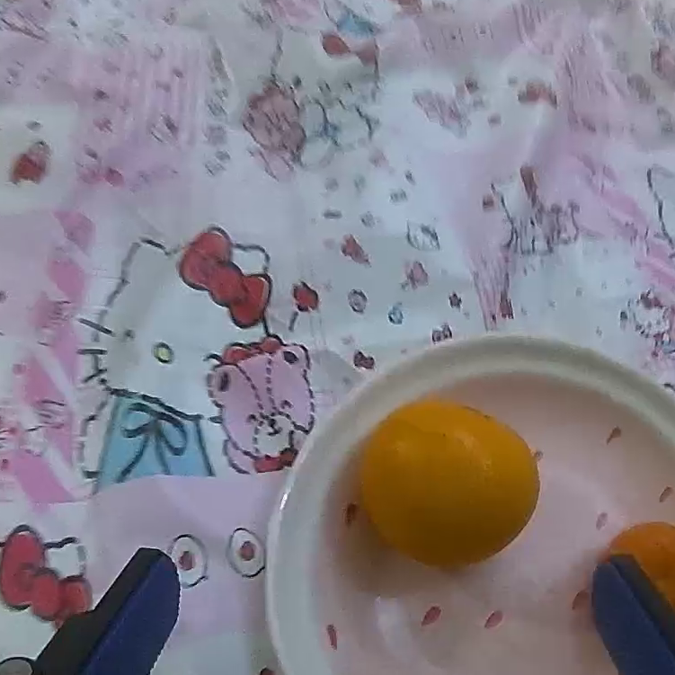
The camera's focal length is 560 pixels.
1. Tracing a straight line with your finger from the large orange at x=448, y=484 toward the small orange at x=661, y=563, do you move left or right?
right
2. Which side of the small orange at x=661, y=563, right or left in the image, would need padding to protect it from a sideways knock against the large orange at x=448, y=484?
left
